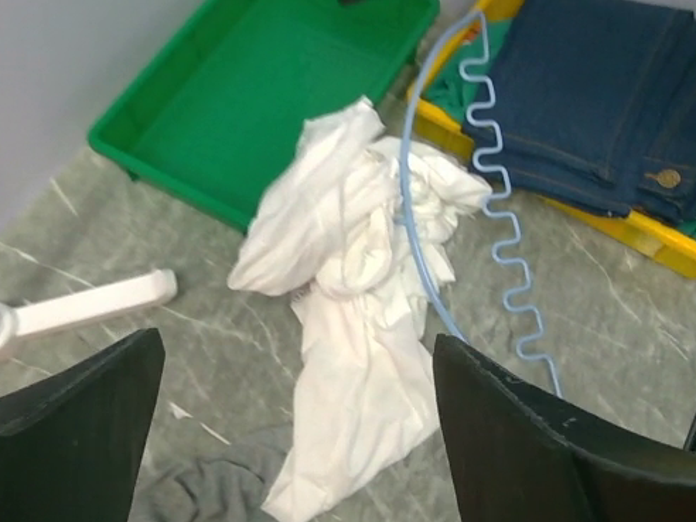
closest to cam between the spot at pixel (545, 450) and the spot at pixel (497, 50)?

the spot at pixel (545, 450)

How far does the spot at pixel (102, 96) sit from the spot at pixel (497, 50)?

453 mm

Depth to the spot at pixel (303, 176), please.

527 mm

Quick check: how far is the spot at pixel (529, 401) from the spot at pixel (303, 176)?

448 mm

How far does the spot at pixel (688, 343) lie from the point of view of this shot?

568 mm

